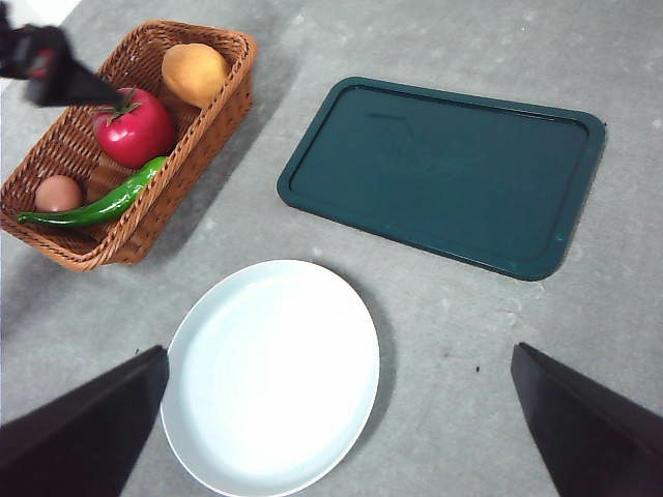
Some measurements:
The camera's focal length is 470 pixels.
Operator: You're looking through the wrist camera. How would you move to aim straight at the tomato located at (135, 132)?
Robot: left: 21.0 cm, then up: 0.8 cm
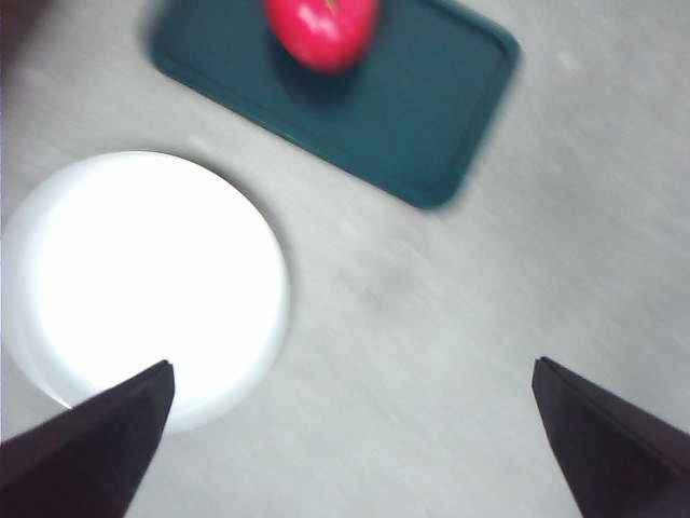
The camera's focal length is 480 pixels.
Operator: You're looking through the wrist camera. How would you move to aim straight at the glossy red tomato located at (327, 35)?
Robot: left: 1.8 cm, then up: 9.3 cm
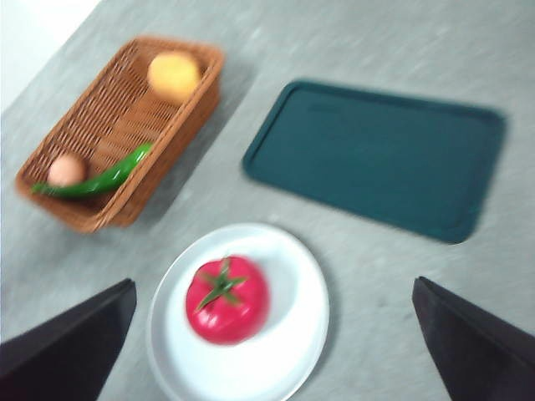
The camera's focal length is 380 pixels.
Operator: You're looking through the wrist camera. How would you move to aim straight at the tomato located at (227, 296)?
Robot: left: 4.1 cm, then down: 12.4 cm
